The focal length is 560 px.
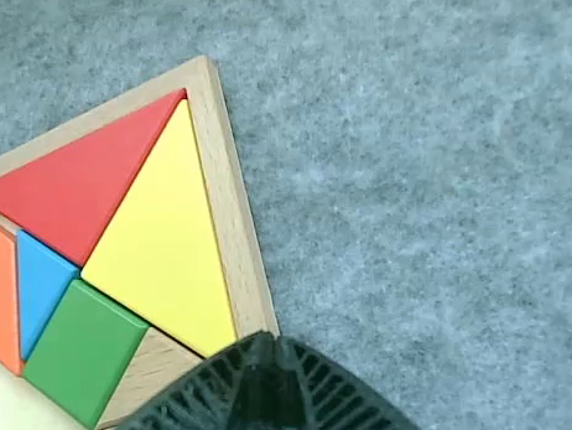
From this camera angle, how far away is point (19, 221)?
199 mm

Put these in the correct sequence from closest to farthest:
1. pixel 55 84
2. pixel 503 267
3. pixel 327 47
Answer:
pixel 503 267 < pixel 327 47 < pixel 55 84

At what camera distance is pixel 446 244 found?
0.15m

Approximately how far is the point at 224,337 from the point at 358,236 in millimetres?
47

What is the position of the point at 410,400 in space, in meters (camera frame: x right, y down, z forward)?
(0.032, 0.047, 0.139)

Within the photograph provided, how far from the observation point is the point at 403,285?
0.492ft

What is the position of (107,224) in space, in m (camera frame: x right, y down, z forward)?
(-0.058, 0.003, 0.184)

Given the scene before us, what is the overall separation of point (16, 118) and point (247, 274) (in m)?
0.13

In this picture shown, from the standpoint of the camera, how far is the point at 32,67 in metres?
0.24

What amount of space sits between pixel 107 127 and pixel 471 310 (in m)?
0.14

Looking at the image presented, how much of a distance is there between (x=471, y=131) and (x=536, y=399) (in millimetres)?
73

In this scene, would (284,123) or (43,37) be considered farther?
(43,37)

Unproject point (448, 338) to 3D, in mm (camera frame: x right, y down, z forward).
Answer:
(42, 32, 141)

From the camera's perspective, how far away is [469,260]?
145 millimetres

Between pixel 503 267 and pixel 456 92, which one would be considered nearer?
pixel 503 267

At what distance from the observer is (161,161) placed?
0.601 ft

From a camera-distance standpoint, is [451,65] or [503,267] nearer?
[503,267]

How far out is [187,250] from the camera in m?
0.17

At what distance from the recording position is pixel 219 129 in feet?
0.58

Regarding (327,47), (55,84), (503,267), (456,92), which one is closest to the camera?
(503,267)

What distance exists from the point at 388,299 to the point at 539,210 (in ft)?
0.15

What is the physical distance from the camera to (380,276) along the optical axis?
0.15 metres

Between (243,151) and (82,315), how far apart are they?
0.07 metres
